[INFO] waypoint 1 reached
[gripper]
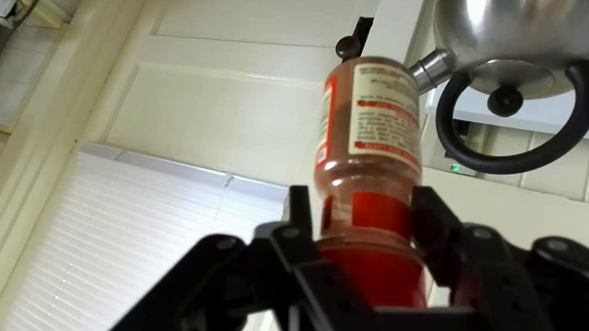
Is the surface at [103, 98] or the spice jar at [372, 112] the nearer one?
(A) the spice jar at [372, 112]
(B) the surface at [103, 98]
A
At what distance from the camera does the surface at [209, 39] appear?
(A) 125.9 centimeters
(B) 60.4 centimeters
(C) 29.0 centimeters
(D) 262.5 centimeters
A
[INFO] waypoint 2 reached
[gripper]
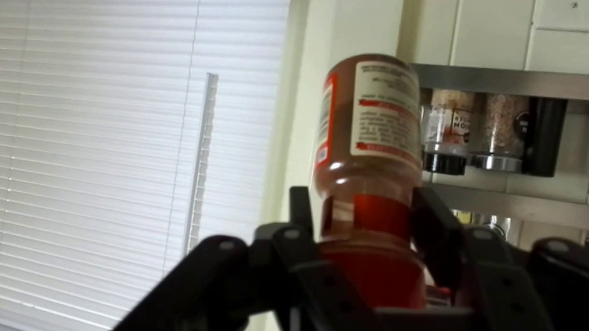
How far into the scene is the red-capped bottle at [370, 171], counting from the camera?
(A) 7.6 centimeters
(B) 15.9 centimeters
B
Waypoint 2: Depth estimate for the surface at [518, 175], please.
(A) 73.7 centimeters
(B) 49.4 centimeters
B
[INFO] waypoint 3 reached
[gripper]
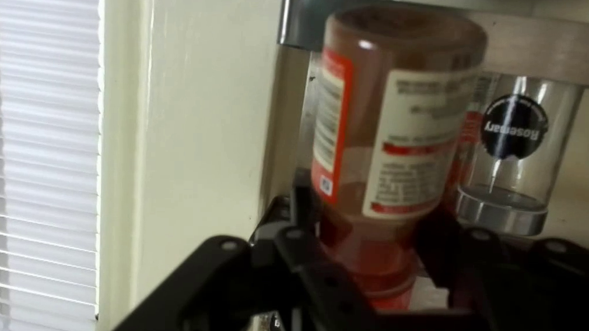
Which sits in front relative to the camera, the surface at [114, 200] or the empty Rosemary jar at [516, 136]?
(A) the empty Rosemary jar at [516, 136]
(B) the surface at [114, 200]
A
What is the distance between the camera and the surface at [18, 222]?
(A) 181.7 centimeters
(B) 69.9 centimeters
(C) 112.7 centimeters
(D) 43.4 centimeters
D
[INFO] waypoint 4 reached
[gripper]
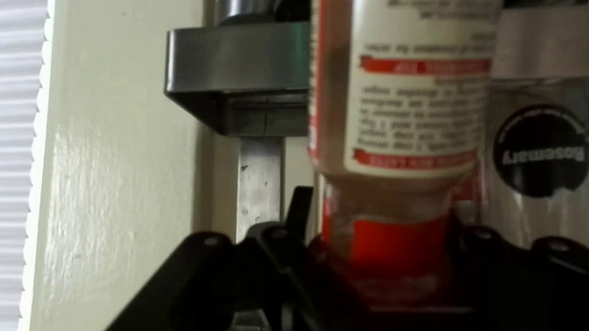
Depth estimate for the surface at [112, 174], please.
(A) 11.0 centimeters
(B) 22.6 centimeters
B
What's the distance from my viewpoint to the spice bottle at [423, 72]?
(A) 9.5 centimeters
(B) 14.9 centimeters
A
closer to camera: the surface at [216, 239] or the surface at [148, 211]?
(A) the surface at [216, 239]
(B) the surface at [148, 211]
A
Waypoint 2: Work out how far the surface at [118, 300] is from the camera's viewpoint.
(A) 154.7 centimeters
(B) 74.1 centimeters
B
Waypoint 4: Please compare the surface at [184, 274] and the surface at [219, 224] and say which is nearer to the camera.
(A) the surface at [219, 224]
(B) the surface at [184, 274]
B
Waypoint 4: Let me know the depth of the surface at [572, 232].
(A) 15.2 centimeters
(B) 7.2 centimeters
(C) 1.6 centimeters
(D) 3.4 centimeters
A
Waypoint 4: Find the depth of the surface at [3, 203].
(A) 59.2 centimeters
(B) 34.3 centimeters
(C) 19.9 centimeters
B
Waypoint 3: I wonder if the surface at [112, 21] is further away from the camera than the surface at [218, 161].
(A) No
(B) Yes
B
